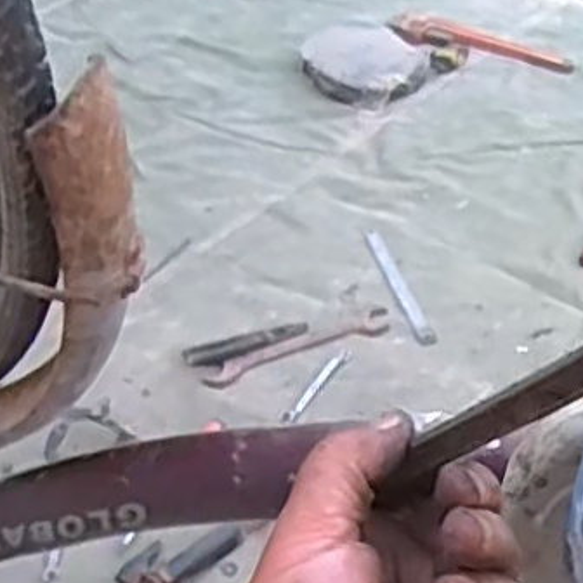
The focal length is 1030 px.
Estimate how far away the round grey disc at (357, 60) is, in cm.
177.8
